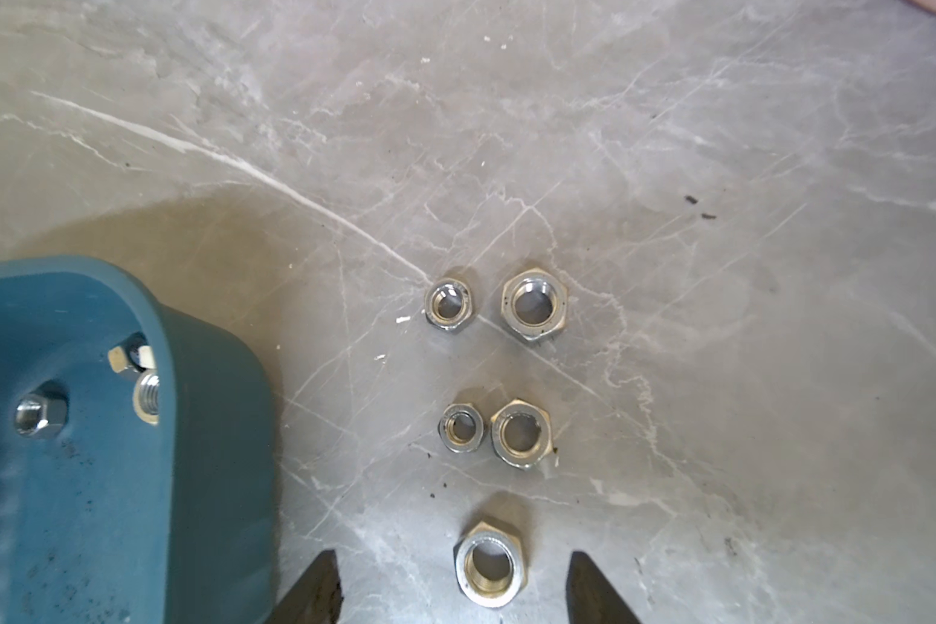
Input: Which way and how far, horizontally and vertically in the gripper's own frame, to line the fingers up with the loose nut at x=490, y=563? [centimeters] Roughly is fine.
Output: 2 right; 4 down
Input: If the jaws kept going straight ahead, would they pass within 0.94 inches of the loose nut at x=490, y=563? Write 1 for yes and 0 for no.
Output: 0
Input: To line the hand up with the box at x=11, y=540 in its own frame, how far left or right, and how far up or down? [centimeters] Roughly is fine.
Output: 20 left; 7 down
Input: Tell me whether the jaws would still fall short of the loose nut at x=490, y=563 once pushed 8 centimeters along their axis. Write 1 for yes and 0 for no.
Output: 0
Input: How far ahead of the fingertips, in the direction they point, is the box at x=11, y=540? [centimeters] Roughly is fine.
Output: 6
